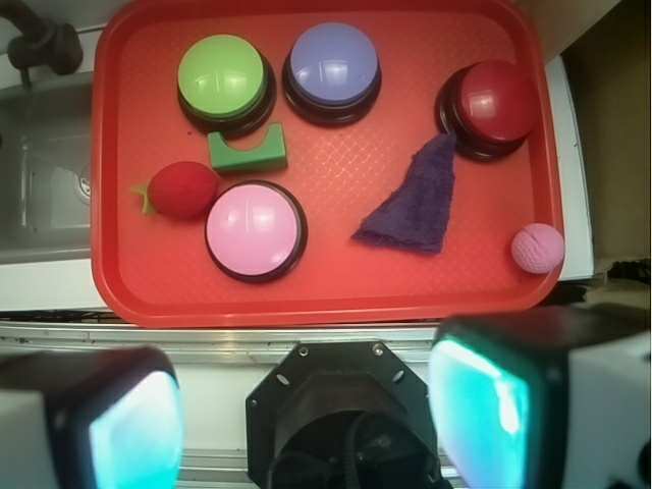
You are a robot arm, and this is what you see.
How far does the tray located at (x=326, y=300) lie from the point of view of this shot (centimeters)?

29.3 centimeters

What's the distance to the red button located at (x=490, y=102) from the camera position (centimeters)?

26.6 centimeters

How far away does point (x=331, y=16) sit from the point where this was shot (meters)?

0.302 meters

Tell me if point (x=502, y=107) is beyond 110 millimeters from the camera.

yes

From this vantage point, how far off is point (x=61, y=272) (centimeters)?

29.1 centimeters

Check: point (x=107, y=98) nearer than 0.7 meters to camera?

yes

